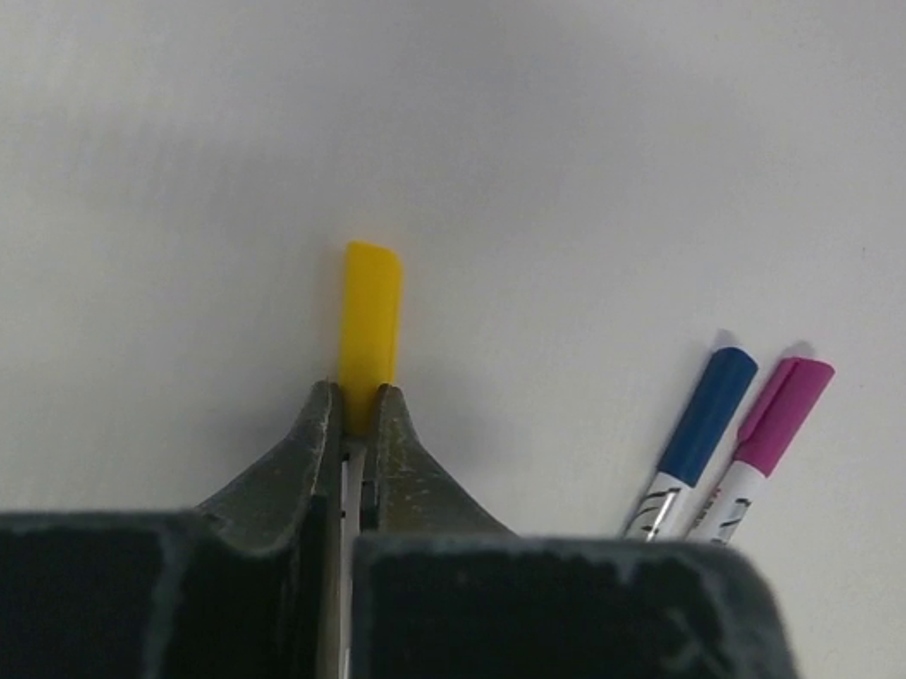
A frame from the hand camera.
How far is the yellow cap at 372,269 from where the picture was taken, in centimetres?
15.0 centimetres from the camera.
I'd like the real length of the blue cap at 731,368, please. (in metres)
I'd say 0.041 metres.
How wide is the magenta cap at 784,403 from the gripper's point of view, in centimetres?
Best guess: 1.5 centimetres.
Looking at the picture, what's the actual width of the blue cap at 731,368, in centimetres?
That'd be about 1.2 centimetres.
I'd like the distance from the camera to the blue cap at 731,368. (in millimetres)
Depth: 193 millimetres.
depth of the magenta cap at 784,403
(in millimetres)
Close to 207 millimetres.
